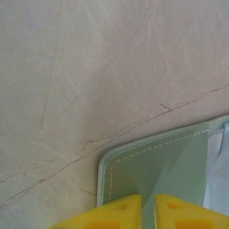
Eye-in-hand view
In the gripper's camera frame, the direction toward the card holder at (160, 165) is up.
